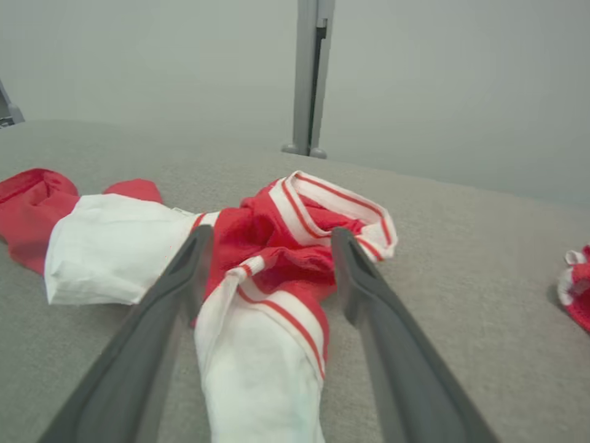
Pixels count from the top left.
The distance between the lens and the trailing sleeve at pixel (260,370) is 0.153 m.
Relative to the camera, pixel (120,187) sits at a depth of 0.282 m.
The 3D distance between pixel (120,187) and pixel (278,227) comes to 0.185 m.
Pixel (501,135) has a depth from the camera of 0.567 m.
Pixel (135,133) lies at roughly 0.454 m from the camera.
